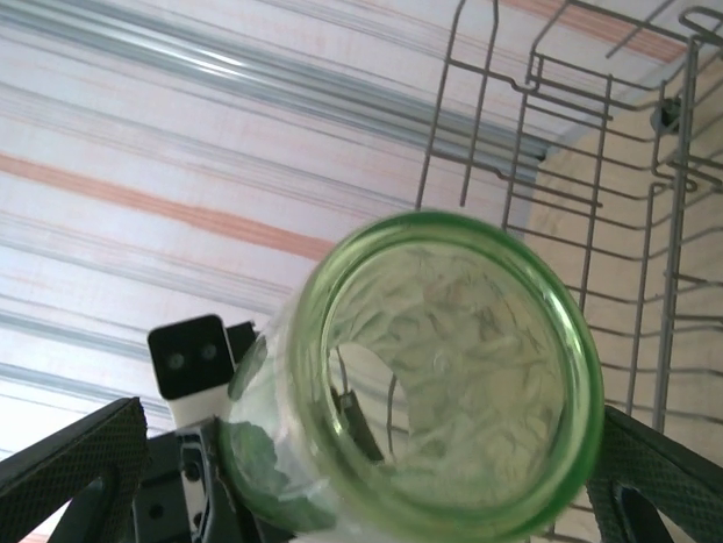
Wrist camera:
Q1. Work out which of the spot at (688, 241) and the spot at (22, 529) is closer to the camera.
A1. Of the two, the spot at (688, 241) and the spot at (22, 529), the one nearest the camera is the spot at (22, 529).

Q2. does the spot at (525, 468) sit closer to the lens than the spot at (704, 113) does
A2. Yes.

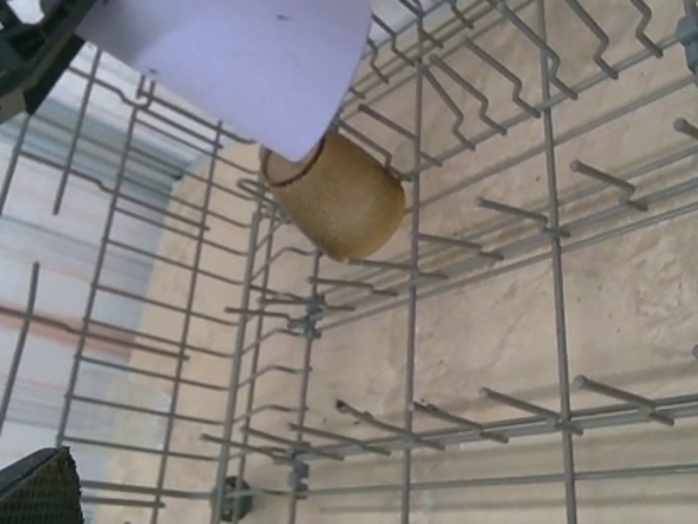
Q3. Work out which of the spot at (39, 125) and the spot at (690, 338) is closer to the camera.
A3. Of the two, the spot at (39, 125) and the spot at (690, 338), the one nearest the camera is the spot at (690, 338).

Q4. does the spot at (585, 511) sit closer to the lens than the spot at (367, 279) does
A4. Yes.

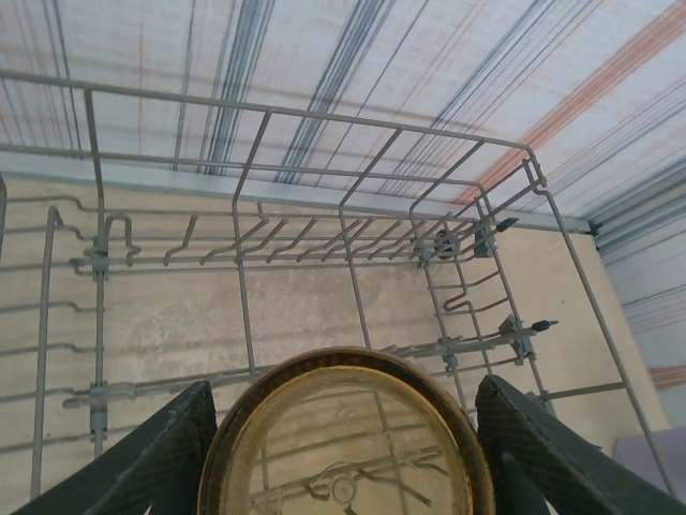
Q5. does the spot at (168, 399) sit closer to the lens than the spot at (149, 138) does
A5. Yes.

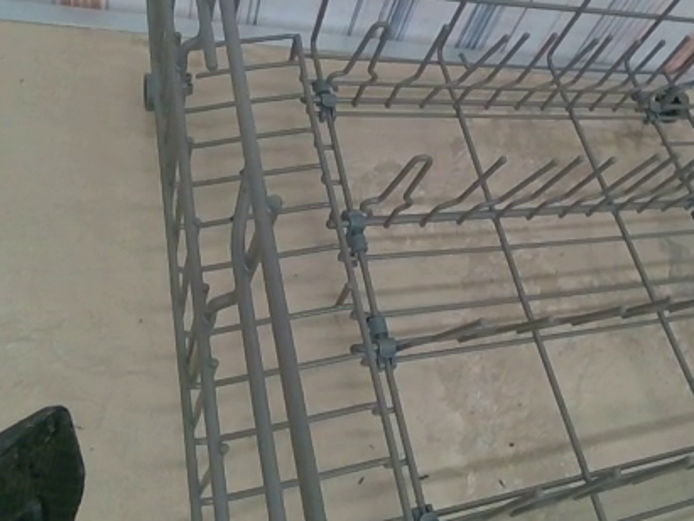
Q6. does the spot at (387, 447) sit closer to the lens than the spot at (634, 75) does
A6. Yes.

